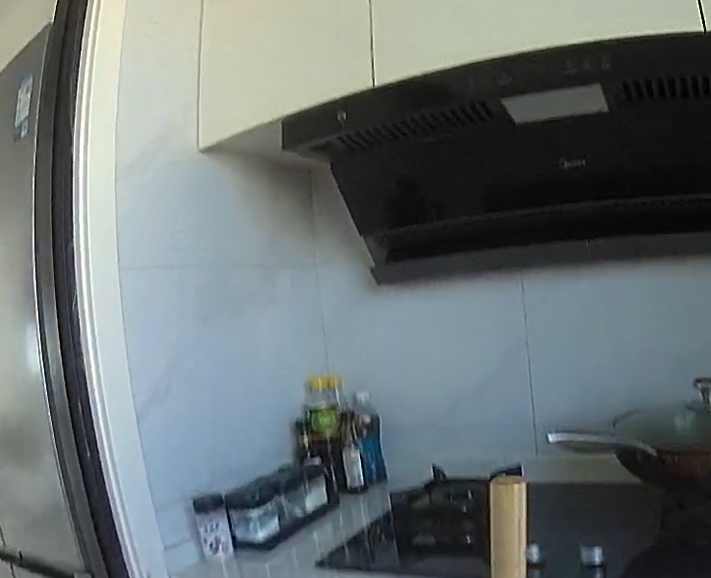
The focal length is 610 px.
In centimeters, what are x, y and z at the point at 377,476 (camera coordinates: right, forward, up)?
(4.2, 127.5, -40.5)

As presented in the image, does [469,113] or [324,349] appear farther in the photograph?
[324,349]

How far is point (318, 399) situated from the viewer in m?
1.30

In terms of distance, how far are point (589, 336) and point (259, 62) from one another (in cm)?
81.6

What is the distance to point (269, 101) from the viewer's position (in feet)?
3.39

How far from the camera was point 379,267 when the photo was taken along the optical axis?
123.4cm

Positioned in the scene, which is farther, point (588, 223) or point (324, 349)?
point (324, 349)

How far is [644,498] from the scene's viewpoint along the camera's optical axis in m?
0.89

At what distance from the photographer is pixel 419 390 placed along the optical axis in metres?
1.29

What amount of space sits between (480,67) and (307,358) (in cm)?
74.8

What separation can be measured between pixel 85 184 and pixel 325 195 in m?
0.65

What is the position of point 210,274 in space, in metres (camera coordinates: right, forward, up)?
(-0.272, 1.122, 0.036)

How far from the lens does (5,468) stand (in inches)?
43.59

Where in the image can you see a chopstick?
(505,544)

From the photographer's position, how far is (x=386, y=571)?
790 millimetres

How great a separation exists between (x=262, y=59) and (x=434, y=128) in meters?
0.34

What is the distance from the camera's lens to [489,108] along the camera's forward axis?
90.8cm

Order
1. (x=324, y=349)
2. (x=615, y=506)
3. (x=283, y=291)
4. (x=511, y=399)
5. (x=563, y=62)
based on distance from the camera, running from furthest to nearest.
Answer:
(x=324, y=349), (x=283, y=291), (x=511, y=399), (x=615, y=506), (x=563, y=62)
